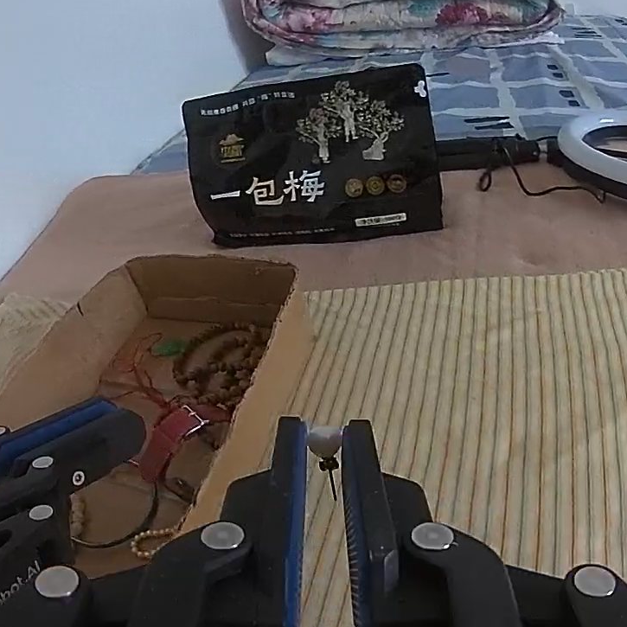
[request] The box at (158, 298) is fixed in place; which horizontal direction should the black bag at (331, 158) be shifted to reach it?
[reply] left
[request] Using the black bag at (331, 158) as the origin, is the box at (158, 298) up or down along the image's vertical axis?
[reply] down
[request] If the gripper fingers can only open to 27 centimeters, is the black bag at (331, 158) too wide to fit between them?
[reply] no
